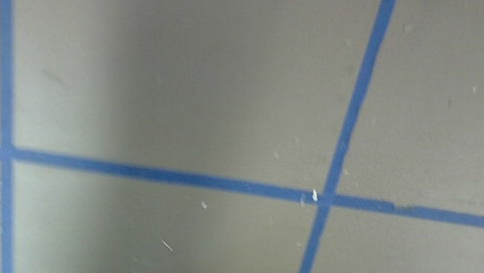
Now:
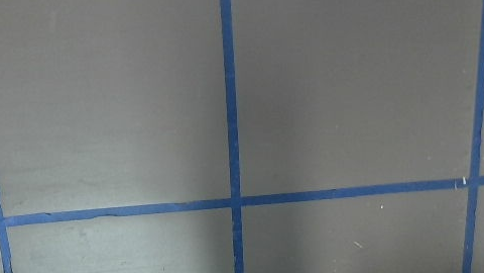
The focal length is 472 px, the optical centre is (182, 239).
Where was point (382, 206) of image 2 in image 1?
[205, 205]
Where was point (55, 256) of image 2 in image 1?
out of view
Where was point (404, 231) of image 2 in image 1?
[229, 241]
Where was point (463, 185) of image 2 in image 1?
[312, 201]
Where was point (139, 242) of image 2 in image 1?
out of view
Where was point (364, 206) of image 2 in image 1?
[182, 200]
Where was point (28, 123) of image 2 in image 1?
out of view
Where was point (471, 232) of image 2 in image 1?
[311, 259]
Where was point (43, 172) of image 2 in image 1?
out of view
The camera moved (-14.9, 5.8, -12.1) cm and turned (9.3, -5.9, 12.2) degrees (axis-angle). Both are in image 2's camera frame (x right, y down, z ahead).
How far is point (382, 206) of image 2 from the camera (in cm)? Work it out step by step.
Same point in image 1: (205, 205)
Lens distortion: small
Without the rotation = (205, 205) rotated by (-9.3, 5.9, -12.2) degrees = (254, 272)
Disparity in x = 254 − 382 = -128 px
Pixels from centre = 254 − 182 = 72 px
Depth = (focal length × move right − pixels from centre × move ahead) / disparity = (472 × (-14.9) − 72 × (-12.1)) / (-128) = (-7032.8 − (-871.2)) / (-128) = -6161.6 / (-128) = 48.1 cm
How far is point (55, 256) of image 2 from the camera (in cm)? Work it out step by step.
Same point in image 1: out of view, so can't triangulate
Depth by eye ≈ 48.9 cm
